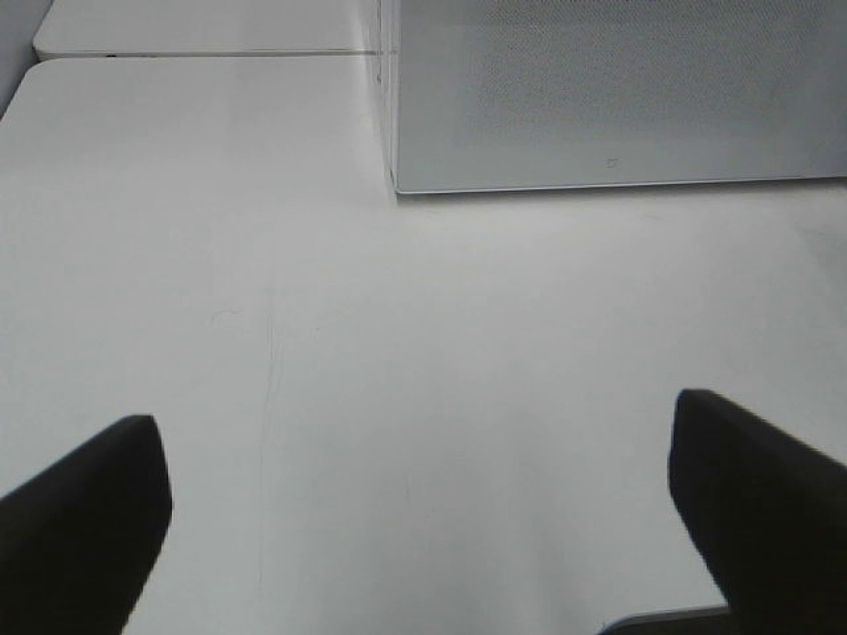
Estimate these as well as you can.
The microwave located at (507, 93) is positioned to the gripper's right.
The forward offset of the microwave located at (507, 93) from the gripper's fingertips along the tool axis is 37.6 centimeters.
